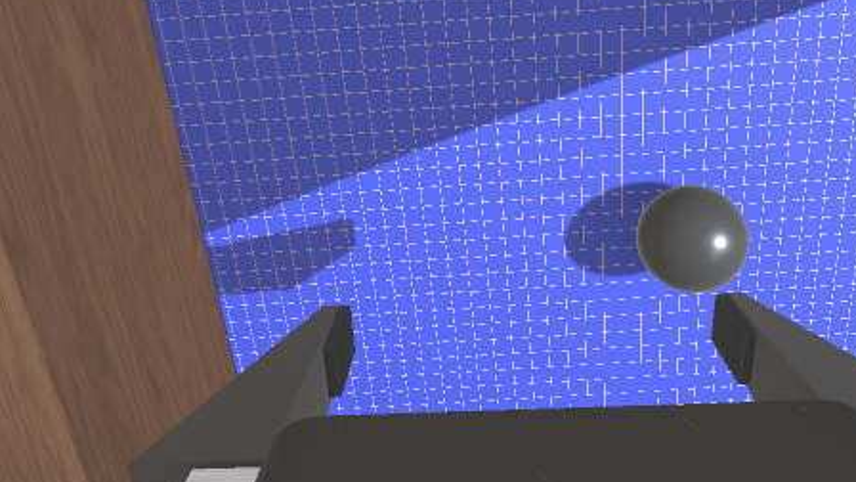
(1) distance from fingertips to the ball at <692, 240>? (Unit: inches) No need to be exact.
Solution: 4in
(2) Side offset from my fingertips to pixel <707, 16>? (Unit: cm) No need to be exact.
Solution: 7cm to the right
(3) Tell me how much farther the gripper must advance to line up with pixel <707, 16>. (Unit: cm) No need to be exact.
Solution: 11cm
